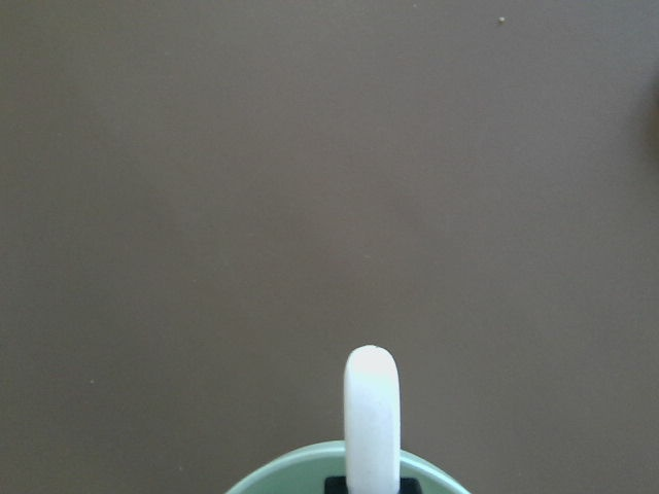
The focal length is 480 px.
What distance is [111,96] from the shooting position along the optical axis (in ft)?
0.816

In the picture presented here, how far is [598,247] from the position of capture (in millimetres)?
220

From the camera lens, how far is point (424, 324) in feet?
0.739

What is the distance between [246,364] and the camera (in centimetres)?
23.2

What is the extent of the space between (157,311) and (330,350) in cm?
8.9

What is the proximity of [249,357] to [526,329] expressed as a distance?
0.132 m

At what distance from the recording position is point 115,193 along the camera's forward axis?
245 mm

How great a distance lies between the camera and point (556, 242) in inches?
8.73

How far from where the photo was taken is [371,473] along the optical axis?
11.5cm

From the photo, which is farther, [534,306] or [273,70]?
[273,70]

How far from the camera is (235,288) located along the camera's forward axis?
0.235 meters

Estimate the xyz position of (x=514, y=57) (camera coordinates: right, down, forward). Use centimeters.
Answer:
(8.9, -9.1, 22.9)

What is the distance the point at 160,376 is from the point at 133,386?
1.5 centimetres

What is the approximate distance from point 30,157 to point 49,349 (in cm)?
10.1

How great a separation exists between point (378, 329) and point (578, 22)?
0.176 m

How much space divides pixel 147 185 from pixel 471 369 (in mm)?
183

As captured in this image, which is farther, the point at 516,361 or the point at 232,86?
the point at 232,86

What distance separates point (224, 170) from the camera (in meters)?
0.240

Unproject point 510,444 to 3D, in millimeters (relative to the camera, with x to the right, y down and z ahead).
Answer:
(82, 91, 218)

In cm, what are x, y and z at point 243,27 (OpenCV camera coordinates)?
(-4.5, -11.2, 24.4)
